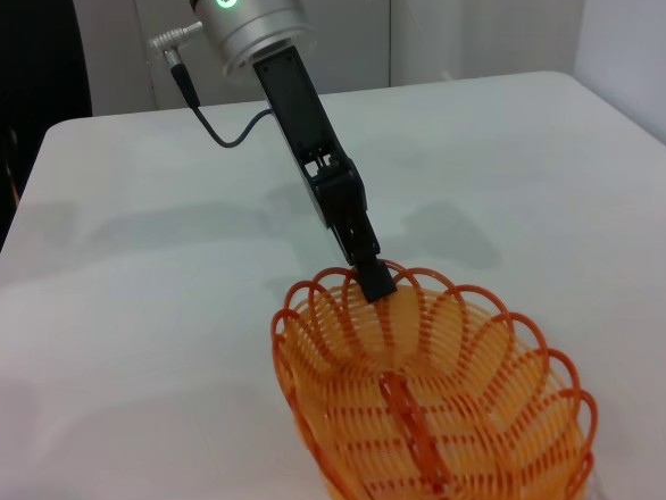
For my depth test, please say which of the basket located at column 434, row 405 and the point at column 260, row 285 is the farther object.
The point at column 260, row 285 is farther.
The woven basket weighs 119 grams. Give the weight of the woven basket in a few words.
119 grams
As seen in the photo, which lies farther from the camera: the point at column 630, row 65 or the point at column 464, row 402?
The farther one is the point at column 630, row 65.
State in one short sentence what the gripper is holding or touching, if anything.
The gripper is at the looped rim of the orange basket and appears to be gripping it.
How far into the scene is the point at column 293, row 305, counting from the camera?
It's roughly 47.6 centimetres from the lens.
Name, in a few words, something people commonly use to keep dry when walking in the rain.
An umbrella
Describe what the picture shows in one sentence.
A robot arm with a black gripper reaches down to the rim of an orange woven basket on a white table.
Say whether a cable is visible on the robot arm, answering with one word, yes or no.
Yes
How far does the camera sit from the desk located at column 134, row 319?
47.8 centimetres.
